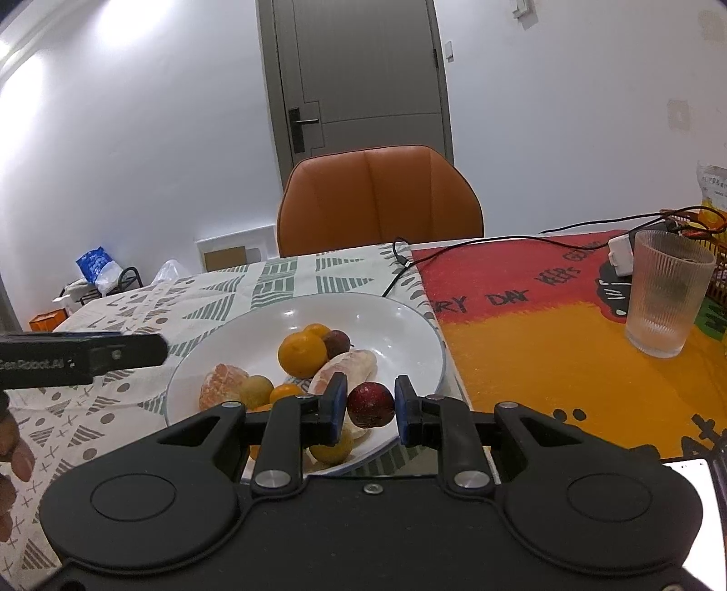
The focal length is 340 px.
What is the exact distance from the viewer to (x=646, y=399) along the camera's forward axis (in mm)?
192

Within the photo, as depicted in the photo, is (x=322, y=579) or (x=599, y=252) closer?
(x=322, y=579)

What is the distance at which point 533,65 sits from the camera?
0.728m

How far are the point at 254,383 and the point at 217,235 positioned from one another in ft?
5.436

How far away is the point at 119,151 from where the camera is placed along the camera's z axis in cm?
135.9

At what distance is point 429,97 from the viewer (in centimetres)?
146.6

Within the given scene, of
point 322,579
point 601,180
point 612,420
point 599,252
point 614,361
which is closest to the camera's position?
point 322,579

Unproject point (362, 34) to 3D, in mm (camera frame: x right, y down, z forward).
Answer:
(-51, -1304, 1294)

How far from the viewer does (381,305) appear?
292 mm

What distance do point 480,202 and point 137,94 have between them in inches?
73.80

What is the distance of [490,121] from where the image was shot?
3.676ft

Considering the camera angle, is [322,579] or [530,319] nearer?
[322,579]

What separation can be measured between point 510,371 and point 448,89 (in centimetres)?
163.3

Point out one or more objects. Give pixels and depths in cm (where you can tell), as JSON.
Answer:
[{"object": "ribbed glass", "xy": [665, 293]}, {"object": "dark red fruit", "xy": [370, 404], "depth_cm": 11.7}, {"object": "white plate", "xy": [409, 328], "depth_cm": 26.1}]

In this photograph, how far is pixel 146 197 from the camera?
1.504 m

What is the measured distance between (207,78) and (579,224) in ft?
5.696

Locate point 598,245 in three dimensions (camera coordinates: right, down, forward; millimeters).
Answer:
(374, -91, 468)

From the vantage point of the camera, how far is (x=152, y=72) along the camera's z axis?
1.206 meters
